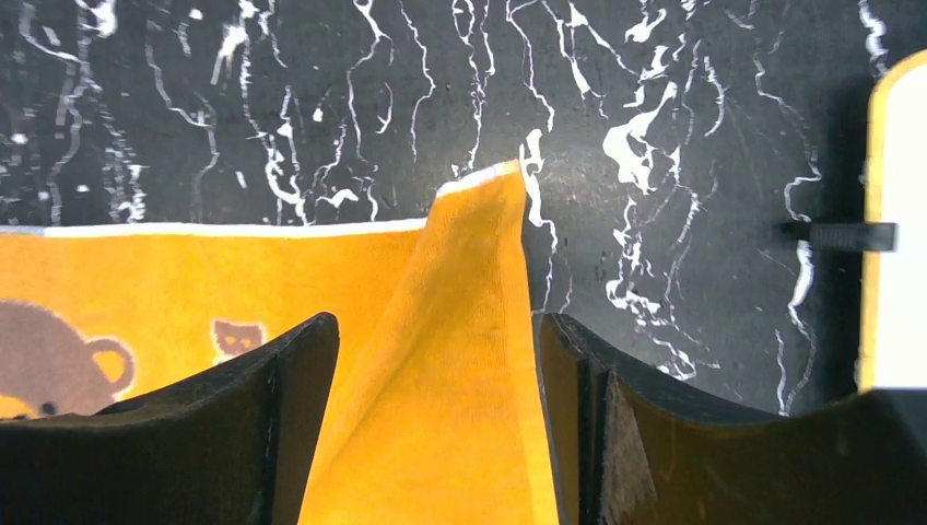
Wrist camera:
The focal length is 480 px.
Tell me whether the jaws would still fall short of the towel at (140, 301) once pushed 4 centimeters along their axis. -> yes
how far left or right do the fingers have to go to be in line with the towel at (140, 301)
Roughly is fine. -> left by 19 centimeters
